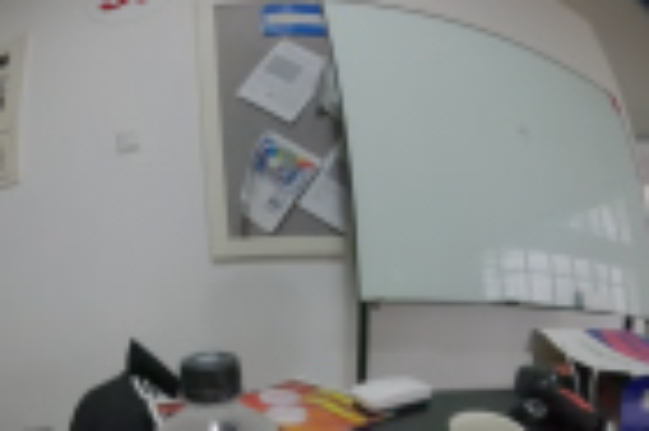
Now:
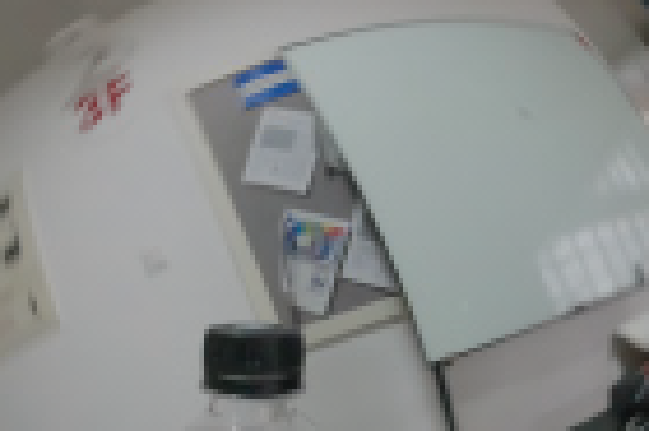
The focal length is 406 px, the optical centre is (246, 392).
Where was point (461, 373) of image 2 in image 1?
[384, 317]
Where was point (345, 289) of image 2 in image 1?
[297, 217]
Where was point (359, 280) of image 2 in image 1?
[313, 213]
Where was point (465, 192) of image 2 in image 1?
[440, 170]
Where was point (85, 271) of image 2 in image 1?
[58, 137]
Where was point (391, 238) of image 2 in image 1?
[360, 184]
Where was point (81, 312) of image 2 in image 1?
[41, 175]
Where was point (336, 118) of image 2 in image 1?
[348, 70]
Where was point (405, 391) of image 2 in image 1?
[325, 323]
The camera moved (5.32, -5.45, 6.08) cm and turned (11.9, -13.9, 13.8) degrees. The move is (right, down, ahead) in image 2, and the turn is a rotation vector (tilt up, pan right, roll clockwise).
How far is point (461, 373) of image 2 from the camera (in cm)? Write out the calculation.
In image 1: (384, 317)
Lens distortion: too large to triangulate
Depth ≈ 112.2 cm
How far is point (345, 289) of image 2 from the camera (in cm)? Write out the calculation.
In image 1: (297, 217)
Lens distortion: too large to triangulate
Depth ≈ 117.4 cm
